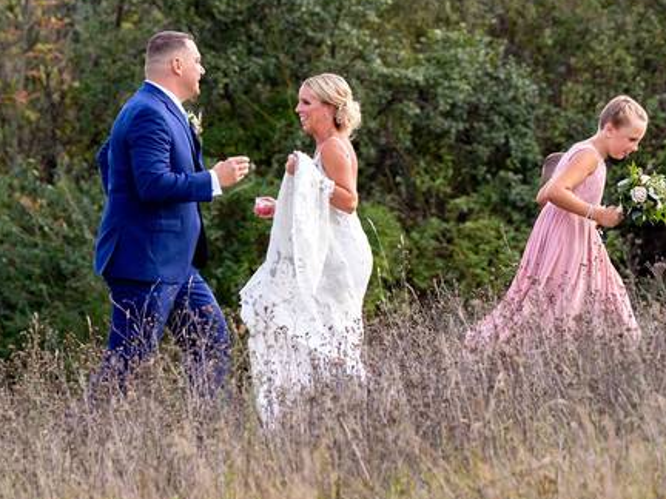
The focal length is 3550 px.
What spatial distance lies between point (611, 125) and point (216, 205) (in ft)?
30.3

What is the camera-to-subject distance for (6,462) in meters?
13.2

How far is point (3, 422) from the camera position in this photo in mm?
14372

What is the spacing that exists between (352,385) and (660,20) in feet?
60.7

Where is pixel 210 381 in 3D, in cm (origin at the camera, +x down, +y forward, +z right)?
(56, 1524, -53)

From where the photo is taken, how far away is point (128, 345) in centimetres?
1598

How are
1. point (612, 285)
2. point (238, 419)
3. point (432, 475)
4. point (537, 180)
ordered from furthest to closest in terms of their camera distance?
1. point (537, 180)
2. point (612, 285)
3. point (238, 419)
4. point (432, 475)

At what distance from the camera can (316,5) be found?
2892cm

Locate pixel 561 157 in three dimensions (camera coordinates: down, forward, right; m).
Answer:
(-0.48, 18.66, 1.21)

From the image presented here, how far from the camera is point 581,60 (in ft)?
102

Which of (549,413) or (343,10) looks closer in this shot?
(549,413)

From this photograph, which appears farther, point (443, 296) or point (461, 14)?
point (461, 14)

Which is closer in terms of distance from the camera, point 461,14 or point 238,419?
point 238,419

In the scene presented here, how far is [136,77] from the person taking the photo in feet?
98.5

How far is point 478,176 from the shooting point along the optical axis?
29460mm

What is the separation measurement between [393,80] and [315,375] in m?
14.6

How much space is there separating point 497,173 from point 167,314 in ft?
44.3

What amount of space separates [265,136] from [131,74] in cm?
156

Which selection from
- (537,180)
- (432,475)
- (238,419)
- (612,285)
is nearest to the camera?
(432,475)

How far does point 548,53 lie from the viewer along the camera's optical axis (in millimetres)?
31744

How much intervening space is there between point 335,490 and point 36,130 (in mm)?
19742

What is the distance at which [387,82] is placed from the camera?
1143 inches

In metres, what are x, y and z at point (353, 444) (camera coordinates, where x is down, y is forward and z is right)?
(0.68, 12.32, 0.07)
